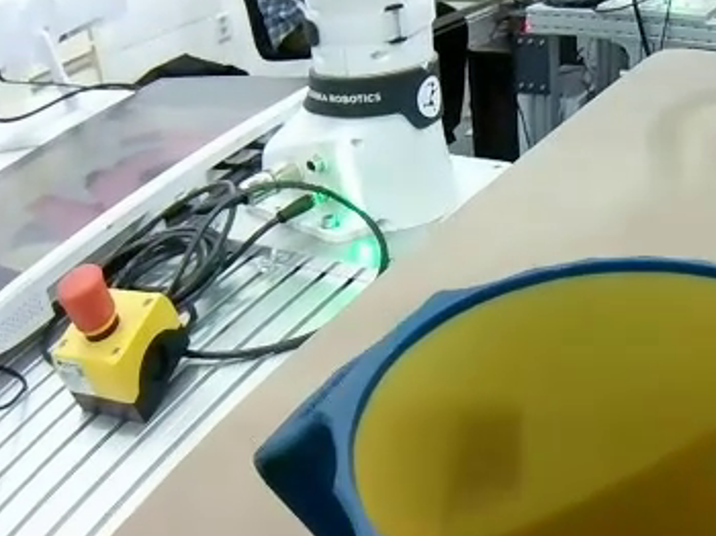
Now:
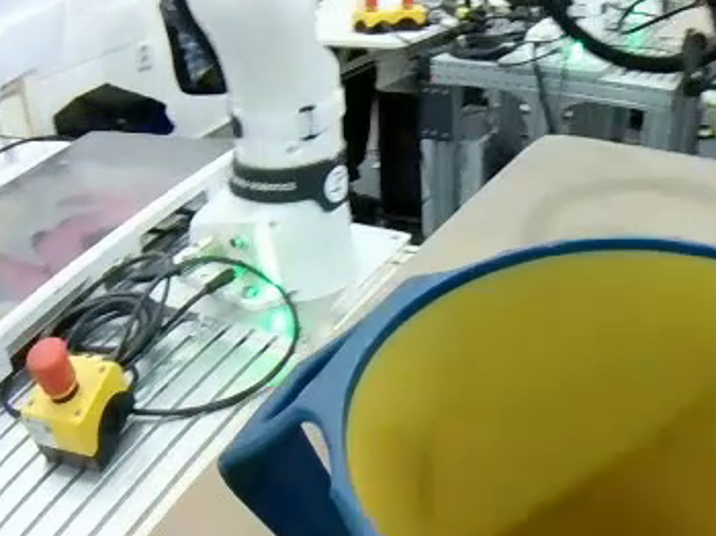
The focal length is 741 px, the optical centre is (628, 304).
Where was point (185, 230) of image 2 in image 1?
[258, 163]
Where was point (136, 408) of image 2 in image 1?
[190, 350]
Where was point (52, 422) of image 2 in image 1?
[84, 362]
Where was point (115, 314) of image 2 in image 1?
[176, 252]
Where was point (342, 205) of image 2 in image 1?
[436, 123]
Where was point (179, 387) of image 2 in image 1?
[243, 327]
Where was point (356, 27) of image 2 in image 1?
out of view
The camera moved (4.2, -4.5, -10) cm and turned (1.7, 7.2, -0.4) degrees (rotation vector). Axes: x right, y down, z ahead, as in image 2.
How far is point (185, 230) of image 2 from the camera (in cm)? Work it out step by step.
Same point in image 1: (258, 163)
Lens distortion: too large to triangulate
Depth by eye ≈ 77.5 cm
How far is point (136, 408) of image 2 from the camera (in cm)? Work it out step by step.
Same point in image 1: (190, 350)
Lens distortion: too large to triangulate
Depth by eye ≈ 54.6 cm
